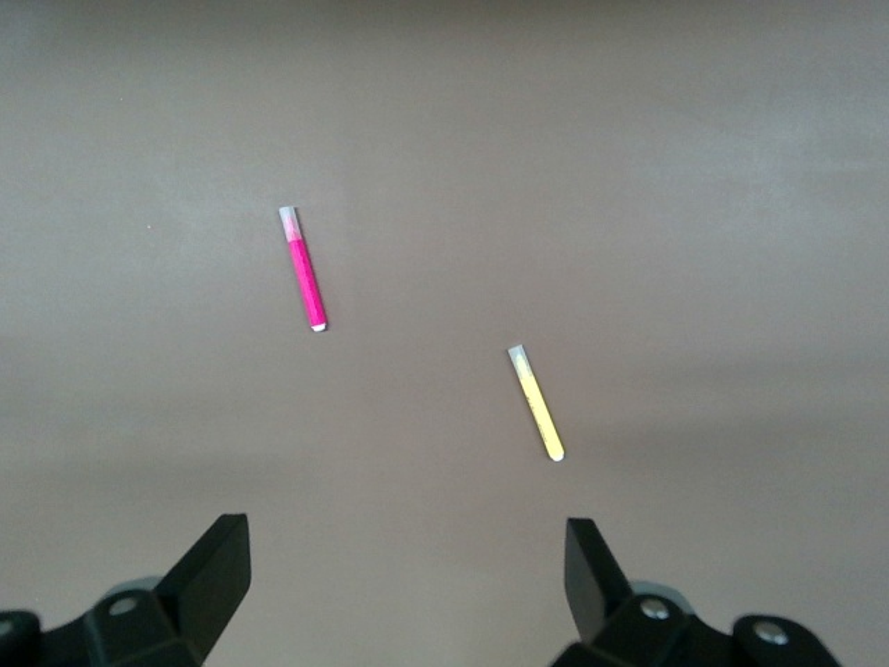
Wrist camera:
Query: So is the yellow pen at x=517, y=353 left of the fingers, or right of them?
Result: right
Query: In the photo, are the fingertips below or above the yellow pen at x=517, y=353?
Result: below
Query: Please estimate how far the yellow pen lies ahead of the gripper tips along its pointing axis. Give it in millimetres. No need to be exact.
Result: 406 mm
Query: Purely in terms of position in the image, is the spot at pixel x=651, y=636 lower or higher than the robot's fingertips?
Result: lower
